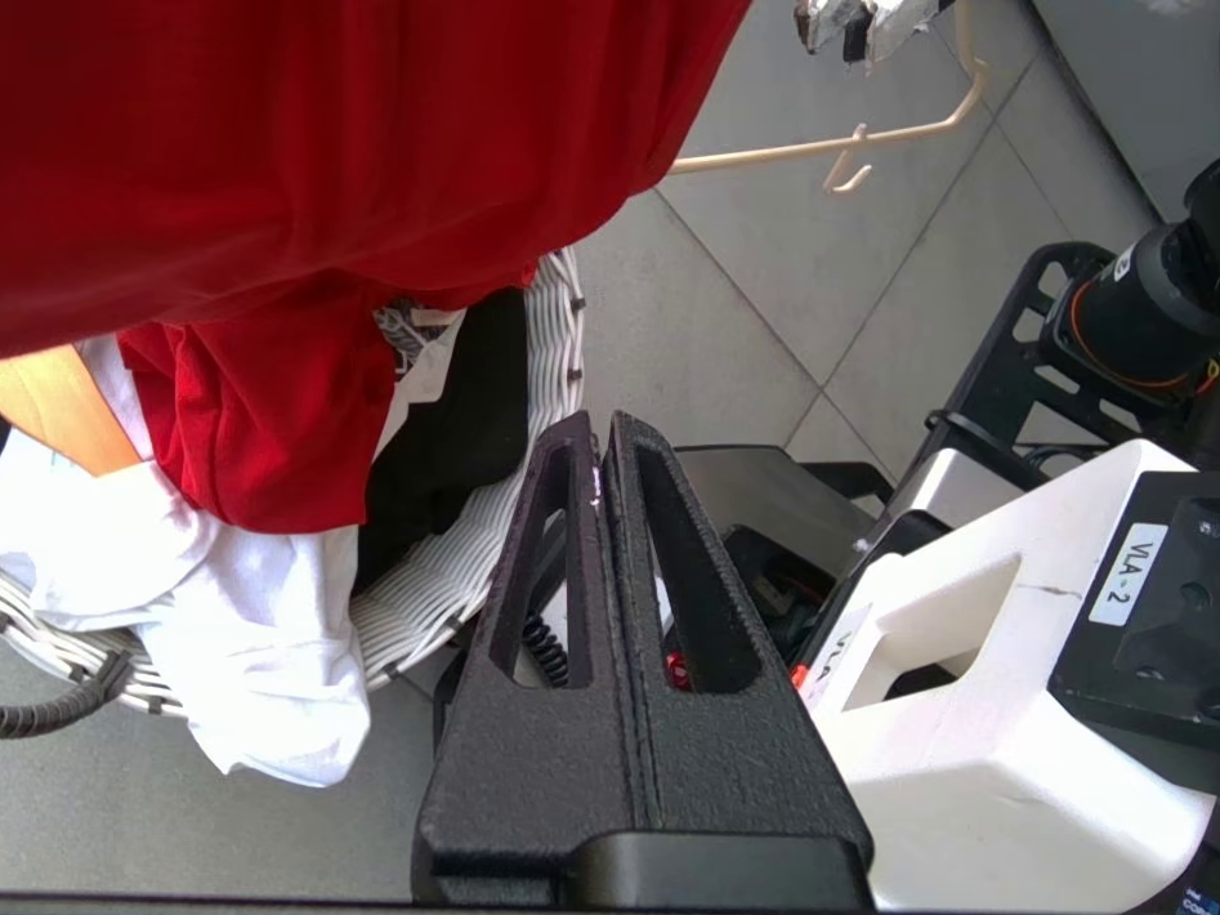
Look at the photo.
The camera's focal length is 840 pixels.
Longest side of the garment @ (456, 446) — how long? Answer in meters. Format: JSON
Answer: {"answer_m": 0.182}
